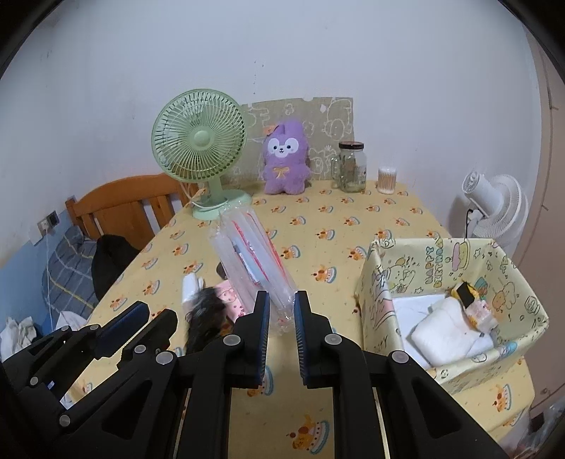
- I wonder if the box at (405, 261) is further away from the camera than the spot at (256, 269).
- Yes.
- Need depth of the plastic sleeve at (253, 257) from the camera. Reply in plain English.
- The distance between the lens and the plastic sleeve at (253, 257) is 146 millimeters.
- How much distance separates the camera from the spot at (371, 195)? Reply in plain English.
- Along the camera's viewing axis, the spot at (371, 195) is 563 millimeters out.
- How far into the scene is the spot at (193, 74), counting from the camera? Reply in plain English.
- The z-distance from the camera to the spot at (193, 74) is 514 millimeters.
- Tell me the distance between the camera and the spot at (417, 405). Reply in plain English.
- The spot at (417, 405) sits 41 millimeters from the camera.
